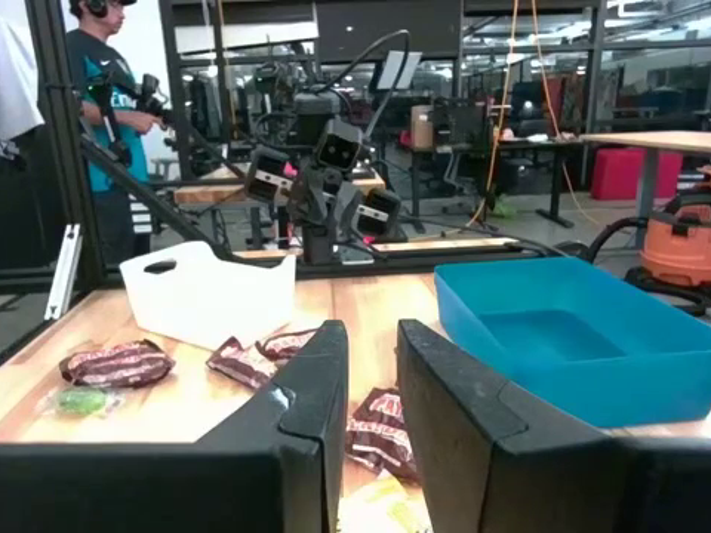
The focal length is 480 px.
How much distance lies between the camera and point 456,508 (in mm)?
75

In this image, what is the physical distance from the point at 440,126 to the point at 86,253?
141.12 inches

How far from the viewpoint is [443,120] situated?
154.82 inches

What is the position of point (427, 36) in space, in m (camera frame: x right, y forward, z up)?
(0.633, 4.292, 2.043)

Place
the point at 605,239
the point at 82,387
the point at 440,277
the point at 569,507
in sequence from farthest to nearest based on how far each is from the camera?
1. the point at 605,239
2. the point at 440,277
3. the point at 82,387
4. the point at 569,507

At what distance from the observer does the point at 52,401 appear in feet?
1.43

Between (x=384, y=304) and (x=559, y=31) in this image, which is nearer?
(x=384, y=304)

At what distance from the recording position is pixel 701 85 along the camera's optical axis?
4.53 meters

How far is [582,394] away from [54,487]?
39.8 cm

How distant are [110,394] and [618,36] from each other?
5286mm

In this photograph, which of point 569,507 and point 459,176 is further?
point 459,176

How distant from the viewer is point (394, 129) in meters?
4.44

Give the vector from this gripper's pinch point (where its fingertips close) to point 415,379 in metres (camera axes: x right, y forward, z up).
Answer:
(0.005, -0.015, -0.004)

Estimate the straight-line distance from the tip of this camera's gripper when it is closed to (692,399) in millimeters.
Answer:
390

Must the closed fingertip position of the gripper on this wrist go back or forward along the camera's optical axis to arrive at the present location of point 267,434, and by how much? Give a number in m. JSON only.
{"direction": "back", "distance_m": 0.050}

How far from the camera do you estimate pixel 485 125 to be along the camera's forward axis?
389.3cm

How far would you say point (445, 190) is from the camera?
4447mm

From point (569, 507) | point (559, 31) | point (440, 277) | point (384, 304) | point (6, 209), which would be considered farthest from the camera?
point (559, 31)

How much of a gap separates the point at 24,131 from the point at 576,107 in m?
4.33

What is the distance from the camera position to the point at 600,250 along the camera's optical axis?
345.7cm

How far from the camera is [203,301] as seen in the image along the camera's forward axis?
0.51 meters

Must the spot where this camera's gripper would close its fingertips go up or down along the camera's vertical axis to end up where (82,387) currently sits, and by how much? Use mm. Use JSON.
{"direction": "down", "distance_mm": 96}

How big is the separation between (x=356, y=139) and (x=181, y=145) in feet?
5.32

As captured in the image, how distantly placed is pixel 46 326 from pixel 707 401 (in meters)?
0.72

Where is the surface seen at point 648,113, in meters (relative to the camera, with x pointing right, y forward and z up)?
(2.736, 4.592, 1.437)

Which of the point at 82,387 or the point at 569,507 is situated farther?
the point at 82,387

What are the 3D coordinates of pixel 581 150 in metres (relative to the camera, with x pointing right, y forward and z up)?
(2.151, 4.677, 1.111)
